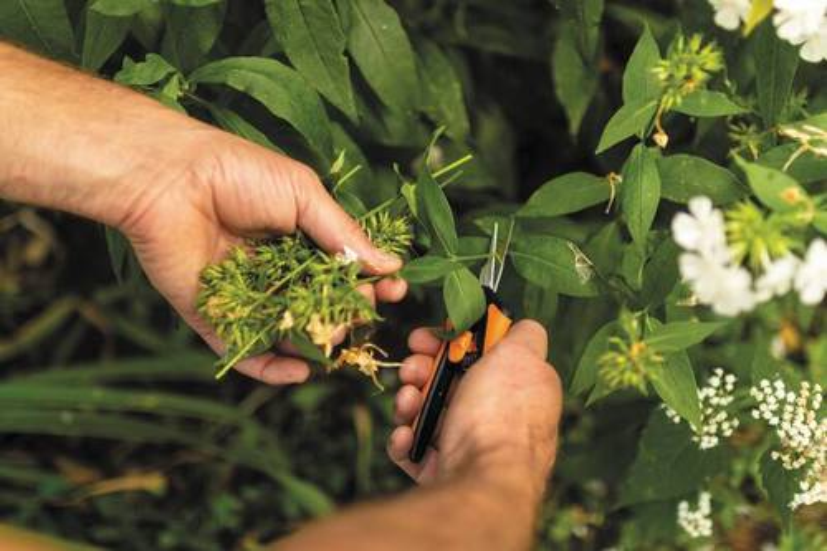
In the comparison of the dried flower head at pixel (x=291, y=290) and the pruning shears, the larger is the pruning shears.
The dried flower head at pixel (x=291, y=290) is at a depth of 36.2 inches.
Looking through the camera, the green leaf at pixel (x=275, y=95) is about 39.2 inches away.
